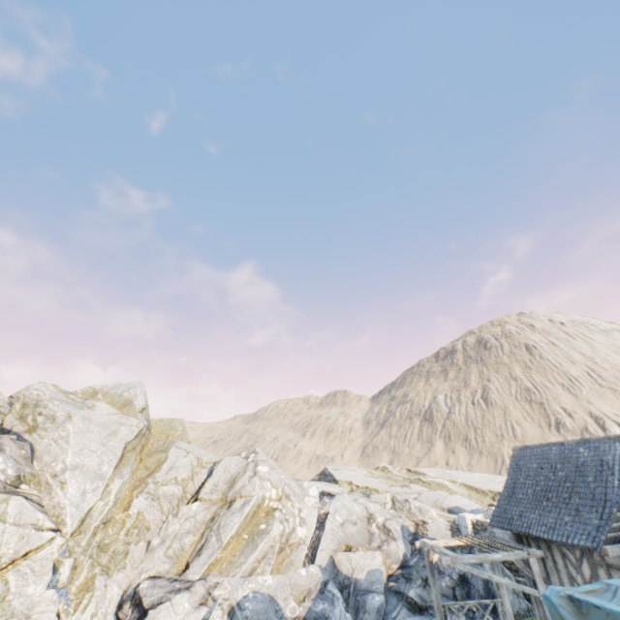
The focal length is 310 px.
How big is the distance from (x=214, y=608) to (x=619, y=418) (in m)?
69.3

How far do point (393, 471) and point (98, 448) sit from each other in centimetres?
2574

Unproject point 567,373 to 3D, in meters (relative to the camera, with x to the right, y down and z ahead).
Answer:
(55.69, 13.74, 67.12)

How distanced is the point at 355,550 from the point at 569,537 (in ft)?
32.3

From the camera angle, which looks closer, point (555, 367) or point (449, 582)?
point (449, 582)

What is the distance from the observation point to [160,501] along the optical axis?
56.2 ft

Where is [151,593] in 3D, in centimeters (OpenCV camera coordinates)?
(-635, 1137, 1244)

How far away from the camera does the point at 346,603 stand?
45.6ft

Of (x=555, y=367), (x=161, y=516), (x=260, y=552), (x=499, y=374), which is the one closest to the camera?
(x=260, y=552)

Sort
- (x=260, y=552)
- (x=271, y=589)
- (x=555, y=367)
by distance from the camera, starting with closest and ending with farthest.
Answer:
(x=271, y=589), (x=260, y=552), (x=555, y=367)

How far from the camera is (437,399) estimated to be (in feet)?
261

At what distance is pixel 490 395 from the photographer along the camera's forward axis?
70.1 meters

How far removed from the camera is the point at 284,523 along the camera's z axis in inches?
626

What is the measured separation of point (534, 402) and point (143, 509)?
7257 cm

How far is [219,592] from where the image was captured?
12.4m

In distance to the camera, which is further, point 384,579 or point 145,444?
point 145,444

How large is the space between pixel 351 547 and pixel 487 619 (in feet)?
20.5

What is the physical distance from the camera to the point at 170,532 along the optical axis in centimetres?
1530

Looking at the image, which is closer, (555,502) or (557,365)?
(555,502)

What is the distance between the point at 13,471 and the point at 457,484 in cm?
3140

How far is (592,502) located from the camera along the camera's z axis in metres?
10.6

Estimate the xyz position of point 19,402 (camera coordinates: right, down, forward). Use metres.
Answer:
(-16.61, 5.30, 17.75)

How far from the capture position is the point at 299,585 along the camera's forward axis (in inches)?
506
